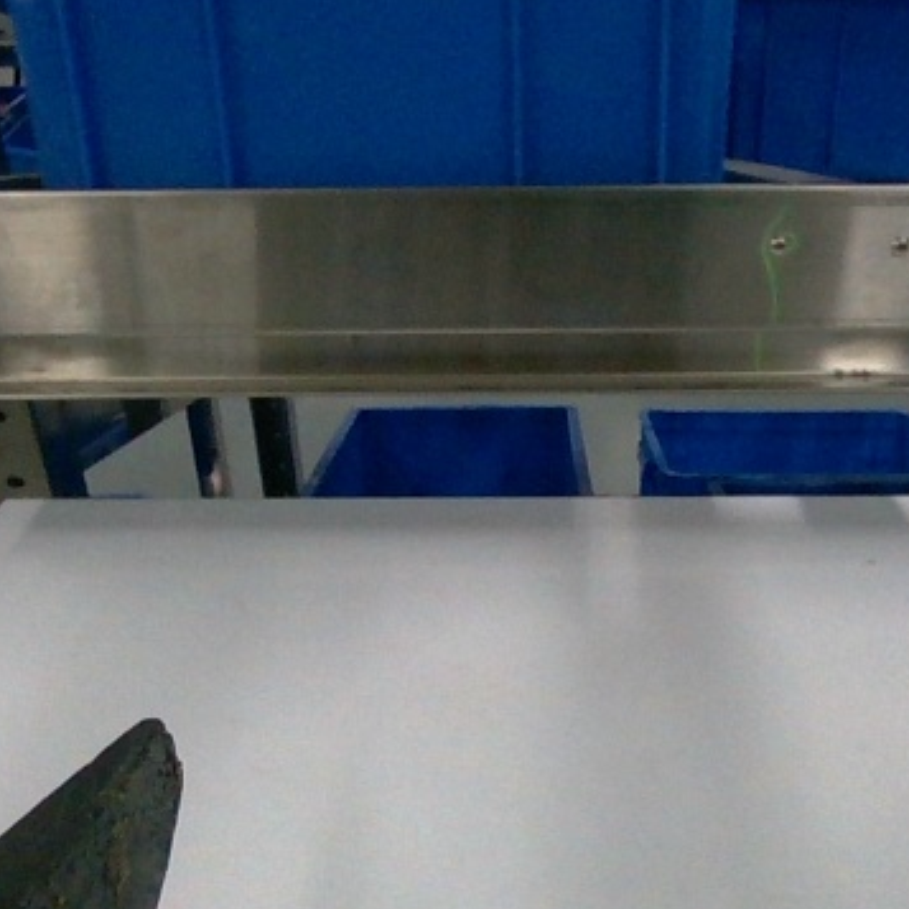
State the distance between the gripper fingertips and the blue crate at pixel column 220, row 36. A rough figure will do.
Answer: approximately 45 centimeters
